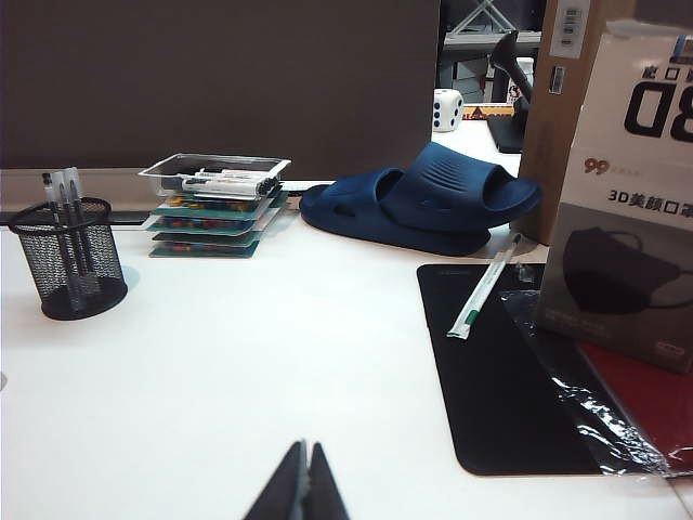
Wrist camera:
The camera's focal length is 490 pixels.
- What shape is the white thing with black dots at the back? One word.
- Cube
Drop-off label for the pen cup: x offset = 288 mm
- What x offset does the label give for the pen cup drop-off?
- 288 mm
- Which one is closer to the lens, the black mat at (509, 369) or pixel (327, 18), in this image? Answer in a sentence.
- Pretty sure it's the black mat at (509, 369).
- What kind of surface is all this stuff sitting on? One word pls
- Table
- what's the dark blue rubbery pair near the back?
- Slide sandals
